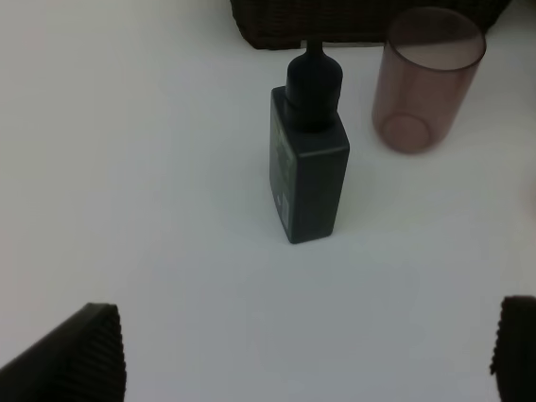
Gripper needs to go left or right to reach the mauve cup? right
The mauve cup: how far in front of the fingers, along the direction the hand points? ~313mm
